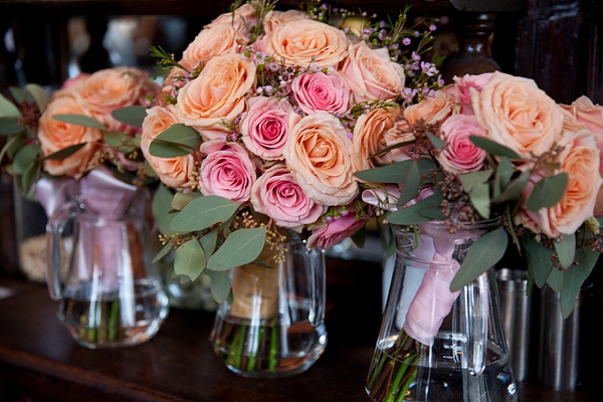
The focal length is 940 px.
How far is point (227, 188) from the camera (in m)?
0.815
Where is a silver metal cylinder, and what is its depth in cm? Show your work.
Position in the image: (517, 319)
Edge pixels: (512, 269), (523, 380)
Size in the image = √((523 − 512)² + (380 − 269)²) = 112 px
True size ≈ 10.8 cm
Depth = focal length × true size / size in the image = 940 × 10.8 / 112 = 90.6 cm
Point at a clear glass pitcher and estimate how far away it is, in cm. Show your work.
Position in the image: (105, 267)
Edge pixels: (88, 185), (117, 346)
Size in the image = √((117 − 88)² + (346 − 185)²) = 164 px
True size ≈ 18.1 cm
Depth = focal length × true size / size in the image = 940 × 18.1 / 164 = 103.7 cm
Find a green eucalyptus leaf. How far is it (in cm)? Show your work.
Position in the image: (394, 171)
Edge pixels: (356, 176), (434, 164)
Size in the image = √((434 − 356)² + (176 − 164)²) = 79 px
True size ≈ 6.5 cm
Depth = focal length × true size / size in the image = 940 × 6.5 / 79 = 77.3 cm
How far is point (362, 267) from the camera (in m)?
1.039
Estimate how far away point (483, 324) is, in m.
0.813
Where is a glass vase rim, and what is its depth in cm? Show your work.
Position in the image: (444, 226)
Edge pixels: (391, 226), (499, 223)
Size in the image = √((499 − 391)² + (226 − 223)²) = 108 px
True size ≈ 8.9 cm
Depth = focal length × true size / size in the image = 940 × 8.9 / 108 = 77.5 cm
